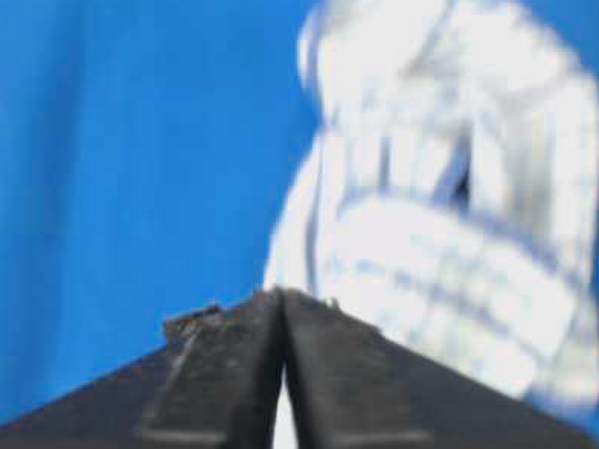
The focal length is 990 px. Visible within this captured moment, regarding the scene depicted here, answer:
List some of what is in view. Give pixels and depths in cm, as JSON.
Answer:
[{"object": "towel", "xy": [456, 230], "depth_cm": 35.6}]

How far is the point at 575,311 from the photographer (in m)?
0.350

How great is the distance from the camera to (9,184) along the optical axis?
0.374 metres

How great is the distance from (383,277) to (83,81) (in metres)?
0.148

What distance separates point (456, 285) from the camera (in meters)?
0.349

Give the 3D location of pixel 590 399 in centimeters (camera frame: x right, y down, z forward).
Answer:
(10.1, 6.1, 33.8)

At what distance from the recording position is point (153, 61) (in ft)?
1.324

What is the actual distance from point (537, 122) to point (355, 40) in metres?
0.081

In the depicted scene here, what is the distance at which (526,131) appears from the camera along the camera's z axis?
392 mm

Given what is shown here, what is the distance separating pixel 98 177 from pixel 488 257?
0.151 m

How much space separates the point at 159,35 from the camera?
1.344 feet

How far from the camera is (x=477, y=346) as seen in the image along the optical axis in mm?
344

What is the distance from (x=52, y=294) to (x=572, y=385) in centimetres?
18.9

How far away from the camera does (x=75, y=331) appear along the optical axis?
0.350 metres

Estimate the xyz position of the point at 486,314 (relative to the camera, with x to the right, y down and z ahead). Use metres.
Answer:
(0.067, 0.032, 0.347)
